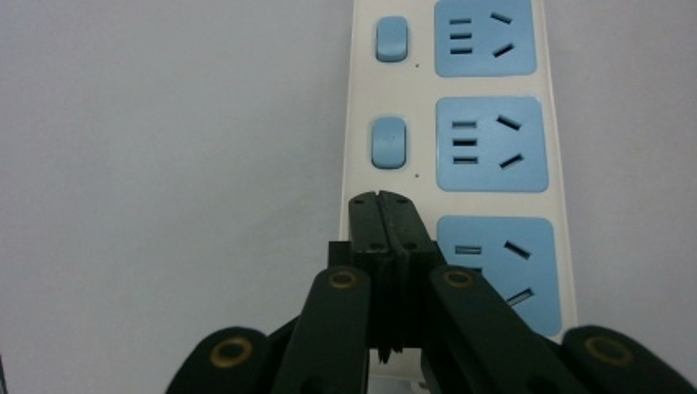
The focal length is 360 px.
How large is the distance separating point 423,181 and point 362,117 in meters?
0.03

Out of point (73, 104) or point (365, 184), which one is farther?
point (73, 104)

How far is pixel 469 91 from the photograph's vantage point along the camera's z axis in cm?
12.3

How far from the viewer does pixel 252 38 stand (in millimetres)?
180

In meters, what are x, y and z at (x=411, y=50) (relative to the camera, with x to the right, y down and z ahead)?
(0.024, -0.054, 0.130)

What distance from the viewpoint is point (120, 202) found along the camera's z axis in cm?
16.4

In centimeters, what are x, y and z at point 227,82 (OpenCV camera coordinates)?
(-5.9, -5.6, 17.4)

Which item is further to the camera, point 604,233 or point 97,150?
point 97,150

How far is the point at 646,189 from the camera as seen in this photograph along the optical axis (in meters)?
0.13

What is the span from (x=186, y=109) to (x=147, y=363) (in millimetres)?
115

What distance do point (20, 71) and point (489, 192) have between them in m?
0.25

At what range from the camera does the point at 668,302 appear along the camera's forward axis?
0.12 metres

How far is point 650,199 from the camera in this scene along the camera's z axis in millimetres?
133

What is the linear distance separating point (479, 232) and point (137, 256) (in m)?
0.14

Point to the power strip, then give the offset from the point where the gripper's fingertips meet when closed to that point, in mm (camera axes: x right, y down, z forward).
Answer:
(461, 164), offset (27, -17, 3)

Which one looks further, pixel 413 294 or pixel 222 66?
pixel 222 66

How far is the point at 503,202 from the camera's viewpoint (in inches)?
4.36

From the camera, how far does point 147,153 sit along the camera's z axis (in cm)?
17.0
